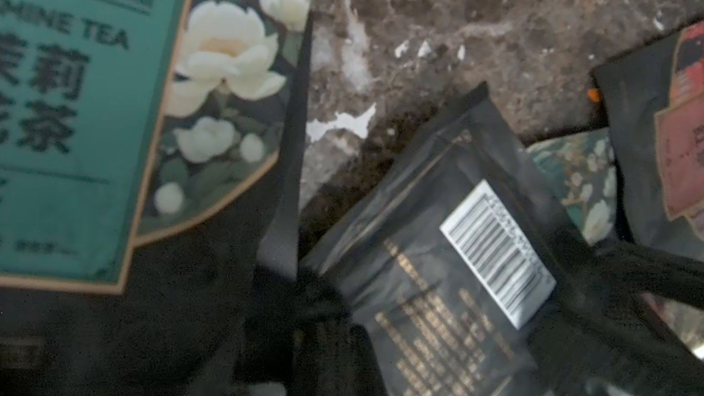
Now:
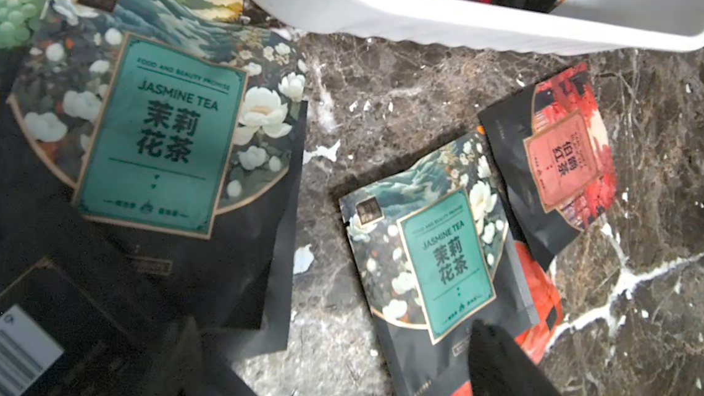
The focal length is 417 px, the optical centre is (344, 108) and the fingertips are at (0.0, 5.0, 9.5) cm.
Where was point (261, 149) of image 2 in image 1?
[224, 122]
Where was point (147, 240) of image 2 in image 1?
out of view
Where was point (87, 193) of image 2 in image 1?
out of view
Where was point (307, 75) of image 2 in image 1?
out of view
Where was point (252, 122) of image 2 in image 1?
[204, 70]
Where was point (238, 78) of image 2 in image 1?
out of view
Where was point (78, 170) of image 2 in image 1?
out of view
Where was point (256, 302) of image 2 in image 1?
out of view
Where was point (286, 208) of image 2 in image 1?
[272, 222]
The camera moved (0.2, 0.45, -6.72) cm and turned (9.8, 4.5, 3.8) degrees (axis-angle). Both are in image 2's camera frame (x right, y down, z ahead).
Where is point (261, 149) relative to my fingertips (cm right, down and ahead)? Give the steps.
In image 1: (224, 122)
Lens distortion: small
With the camera's turn undone = (224, 122) rotated by (-9.8, -4.5, -3.8) degrees = (188, 205)
Parallax in x = 188 − 261 = -73 px
Pixels from centre = 188 − 344 = -156 px
Depth = (focal length × move right − pixels from centre × move ahead) ÷ parallax = (417 × 0.2 − (-156) × (-6.72)) ÷ (-73) = (83.4 − 1048.32) ÷ (-73) = -964.92 ÷ (-73) = 13.2 cm
Right of the camera = (x − centre x) × depth ÷ focal length = (261 − 344) × 13.2 ÷ 417 = -2.6 cm
Down from the camera = (y − centre y) × depth ÷ focal length = (149 − 108) × 13.2 ÷ 417 = 1.3 cm
From the fingertips = (right, down, depth) − fingertips = (-2.6, 1.3, 13.2) − (0.0, 5.0, 9.5) = (-2.6, -3.7, 3.7) cm
Would closing now pinch that exact spot? no
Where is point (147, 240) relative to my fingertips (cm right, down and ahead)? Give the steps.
In image 1: out of view, so can't triangulate
Depth by eye ≈ 11.7 cm
Right of the camera ≈ -5.5 cm
Down from the camera ≈ 3.5 cm
From the fingertips = (right, down, depth) − fingertips = (-5.5, 3.5, 11.7) − (0.0, 5.0, 9.5) = (-5.5, -1.5, 2.2) cm
Would closing now pinch that exact spot? no
